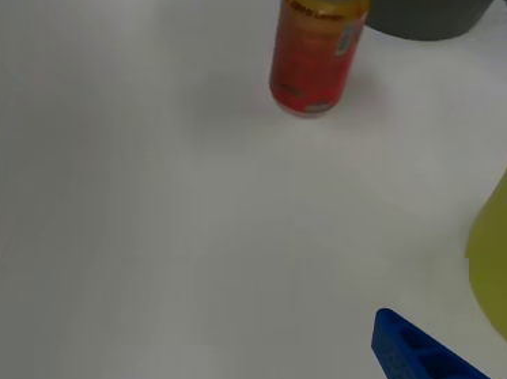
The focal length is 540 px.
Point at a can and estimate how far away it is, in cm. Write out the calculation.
Pixel: (322, 15)
Edge pixels: (277, 28), (358, 39)
Apparent span = √((358 − 277)² + (39 − 28)²) = 82 px
True span ≈ 6.1 cm
Distance = focal length × true span ÷ apparent span = 540 × 6.1 ÷ 82 = 40.2 cm
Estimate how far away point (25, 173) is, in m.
0.43
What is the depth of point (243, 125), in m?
0.47
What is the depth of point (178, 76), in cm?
50.2
